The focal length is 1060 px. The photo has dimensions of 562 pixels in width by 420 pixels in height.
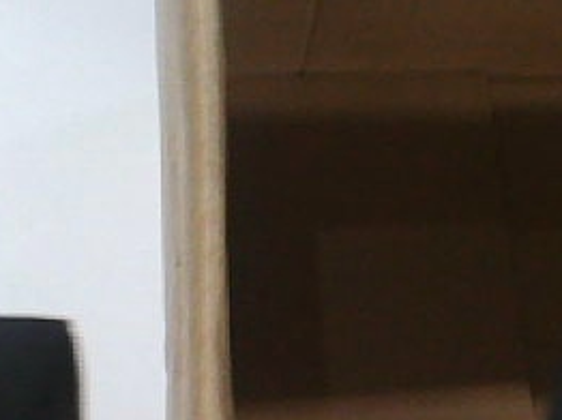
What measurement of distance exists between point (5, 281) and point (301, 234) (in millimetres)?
133

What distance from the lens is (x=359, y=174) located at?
415mm

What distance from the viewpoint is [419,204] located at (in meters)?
0.416

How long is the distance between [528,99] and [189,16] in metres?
0.308

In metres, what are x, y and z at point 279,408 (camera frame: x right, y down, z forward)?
(0.000, 0.071, 0.385)

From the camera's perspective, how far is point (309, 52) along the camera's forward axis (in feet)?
1.322

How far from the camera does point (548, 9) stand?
0.395m

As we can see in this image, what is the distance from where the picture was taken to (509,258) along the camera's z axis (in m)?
0.412

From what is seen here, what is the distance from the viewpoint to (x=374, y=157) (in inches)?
16.50

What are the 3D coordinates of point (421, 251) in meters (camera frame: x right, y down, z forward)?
(0.054, 0.016, 0.409)

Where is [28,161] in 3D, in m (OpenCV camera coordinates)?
(-0.111, -0.021, 0.470)

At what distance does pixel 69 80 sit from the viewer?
488mm

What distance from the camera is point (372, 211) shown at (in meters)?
0.412

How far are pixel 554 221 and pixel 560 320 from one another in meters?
0.047

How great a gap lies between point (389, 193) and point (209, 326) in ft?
0.956

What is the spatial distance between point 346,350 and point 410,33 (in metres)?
0.122

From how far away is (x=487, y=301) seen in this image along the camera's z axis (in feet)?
1.317

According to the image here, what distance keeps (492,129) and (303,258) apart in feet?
0.314
